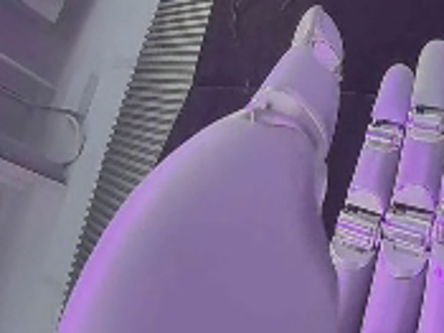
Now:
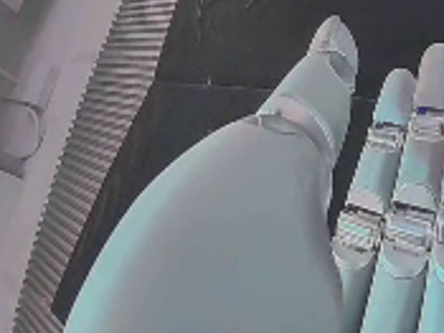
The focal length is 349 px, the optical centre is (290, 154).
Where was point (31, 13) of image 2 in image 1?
[68, 23]
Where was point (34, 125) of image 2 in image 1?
[75, 132]
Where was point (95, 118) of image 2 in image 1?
[135, 123]
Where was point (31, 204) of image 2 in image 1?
[74, 209]
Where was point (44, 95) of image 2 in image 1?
[84, 102]
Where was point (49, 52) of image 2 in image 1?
[87, 60]
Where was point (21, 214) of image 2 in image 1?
[64, 219]
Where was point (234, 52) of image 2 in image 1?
[272, 54]
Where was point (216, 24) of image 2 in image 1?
[253, 27]
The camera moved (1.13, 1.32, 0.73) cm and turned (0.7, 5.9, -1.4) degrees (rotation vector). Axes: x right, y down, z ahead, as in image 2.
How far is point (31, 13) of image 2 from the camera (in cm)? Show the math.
Same point in image 1: (68, 23)
Lens distortion: too large to triangulate
Depth by eye: about 160.6 cm
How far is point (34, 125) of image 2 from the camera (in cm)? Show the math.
Same point in image 1: (75, 132)
Lens distortion: too large to triangulate
Depth by eye: about 141.7 cm
